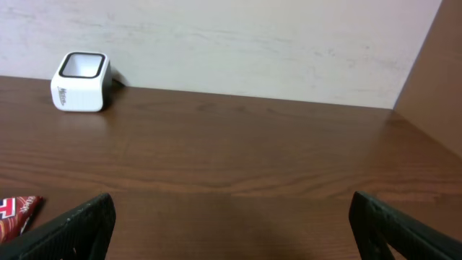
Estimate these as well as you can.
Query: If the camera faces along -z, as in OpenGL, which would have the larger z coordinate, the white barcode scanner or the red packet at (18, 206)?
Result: the red packet
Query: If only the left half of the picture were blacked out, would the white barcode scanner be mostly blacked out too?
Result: yes
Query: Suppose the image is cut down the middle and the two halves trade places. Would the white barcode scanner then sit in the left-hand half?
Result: no
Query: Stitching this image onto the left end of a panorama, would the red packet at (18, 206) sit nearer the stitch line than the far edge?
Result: no
